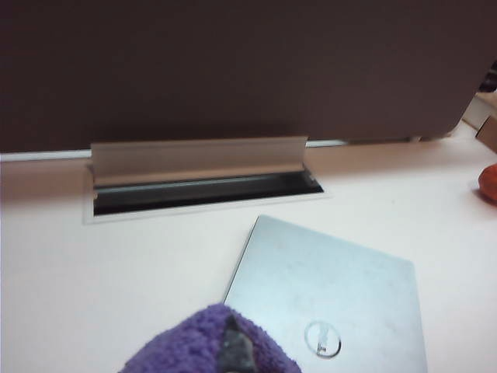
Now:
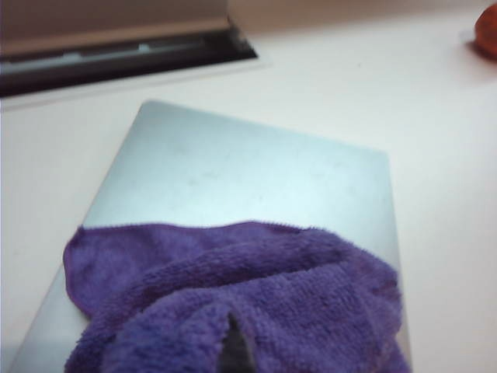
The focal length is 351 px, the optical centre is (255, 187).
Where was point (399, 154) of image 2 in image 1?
[423, 264]
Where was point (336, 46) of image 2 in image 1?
[376, 187]
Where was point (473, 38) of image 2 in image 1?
[478, 187]
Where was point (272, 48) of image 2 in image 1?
[333, 186]
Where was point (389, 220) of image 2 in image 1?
[416, 304]
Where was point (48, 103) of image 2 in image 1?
[201, 212]
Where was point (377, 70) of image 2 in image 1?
[405, 206]
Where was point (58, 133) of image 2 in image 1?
[209, 230]
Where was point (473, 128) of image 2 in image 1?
[477, 252]
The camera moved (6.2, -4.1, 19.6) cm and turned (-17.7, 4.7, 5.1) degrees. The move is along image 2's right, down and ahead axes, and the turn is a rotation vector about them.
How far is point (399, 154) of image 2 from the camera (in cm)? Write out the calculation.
In image 1: (423, 264)
Lens distortion: small
Without the rotation = (423, 264) rotated by (17.7, -4.7, -5.1) degrees = (388, 140)
Parallax in y = 140 - 154 = -14 px
Pixels from centre = 140 - 187 = -47 px
Depth = (focal length * move down - pixels from centre * move ahead) / parallax = (351 * (-4.1) - (-47) * 19.6) / (-14) = (-1439.1 - (-921.2)) / (-14) = -517.9 / (-14) = 37.0 cm
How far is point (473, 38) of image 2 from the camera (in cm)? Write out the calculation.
In image 1: (478, 187)
Lens distortion: small
Without the rotation = (478, 187) rotated by (17.7, -4.7, -5.1) degrees = (445, 58)
Parallax in x = 445 - 473 = -28 px
Pixels from centre = 445 - 255 = 190 px
Depth = (focal length * move right - pixels from centre * move ahead) / parallax = (351 * 6.2 - 190 * 19.6) / (-28) = (2176.2 - 3724) / (-28) = -1547.8 / (-28) = 55.3 cm
